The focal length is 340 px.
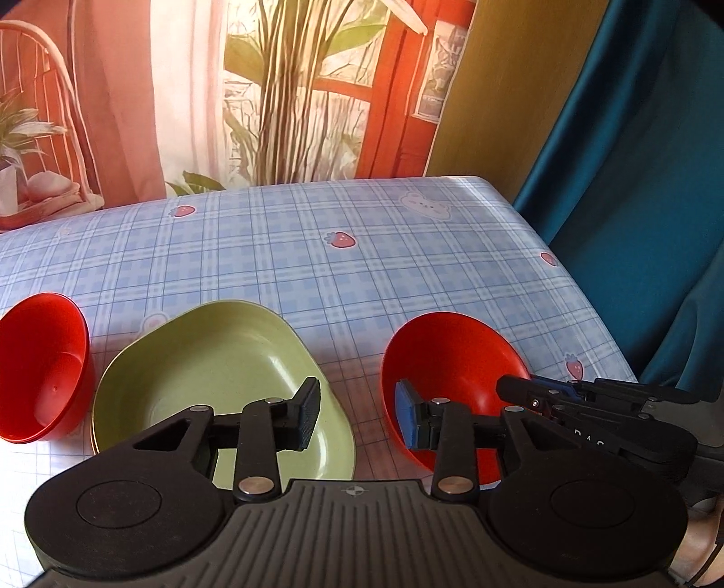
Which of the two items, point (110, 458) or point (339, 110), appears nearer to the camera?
point (110, 458)

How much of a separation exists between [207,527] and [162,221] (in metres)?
0.331

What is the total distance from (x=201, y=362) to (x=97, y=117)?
14.16 inches

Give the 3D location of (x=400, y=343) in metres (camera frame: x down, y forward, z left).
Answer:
(0.024, 0.200, -0.026)

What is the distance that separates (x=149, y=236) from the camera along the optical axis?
0.924 feet

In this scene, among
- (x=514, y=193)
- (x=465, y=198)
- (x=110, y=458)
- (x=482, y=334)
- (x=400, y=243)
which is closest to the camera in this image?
(x=110, y=458)

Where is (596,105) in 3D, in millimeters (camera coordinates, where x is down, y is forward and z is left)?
(-318, 368, -387)

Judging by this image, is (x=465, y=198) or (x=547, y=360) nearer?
(x=547, y=360)

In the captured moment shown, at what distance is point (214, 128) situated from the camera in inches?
13.76

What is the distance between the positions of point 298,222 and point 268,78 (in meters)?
0.185

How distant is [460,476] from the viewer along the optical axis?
61 millimetres

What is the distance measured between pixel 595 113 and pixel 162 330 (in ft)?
2.069

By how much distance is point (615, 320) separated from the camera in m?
0.328

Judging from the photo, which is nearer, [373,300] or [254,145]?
[373,300]

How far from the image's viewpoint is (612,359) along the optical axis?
0.864ft

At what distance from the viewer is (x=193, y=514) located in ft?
0.152

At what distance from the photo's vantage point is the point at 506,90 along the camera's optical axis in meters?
0.396

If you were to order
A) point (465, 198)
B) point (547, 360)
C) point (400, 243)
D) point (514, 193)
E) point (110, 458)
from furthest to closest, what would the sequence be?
point (514, 193), point (465, 198), point (400, 243), point (547, 360), point (110, 458)

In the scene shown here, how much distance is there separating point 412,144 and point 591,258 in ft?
0.936

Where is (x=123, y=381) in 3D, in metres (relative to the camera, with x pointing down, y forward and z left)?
(0.047, 0.162, 0.139)

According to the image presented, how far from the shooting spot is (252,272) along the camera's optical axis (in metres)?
0.275

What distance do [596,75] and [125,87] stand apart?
661mm

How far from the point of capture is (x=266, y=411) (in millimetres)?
90
